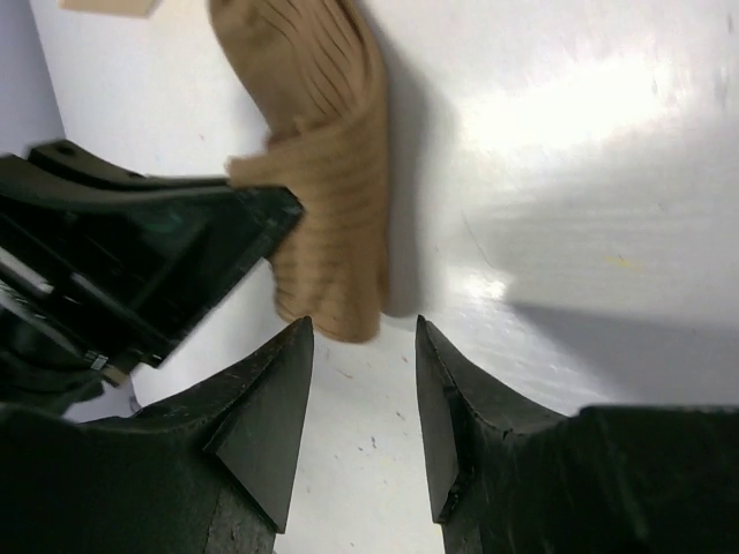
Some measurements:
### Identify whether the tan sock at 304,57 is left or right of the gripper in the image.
Relative to my fingers, the tan sock at 304,57 is on my left.

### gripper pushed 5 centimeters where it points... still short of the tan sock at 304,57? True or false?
true

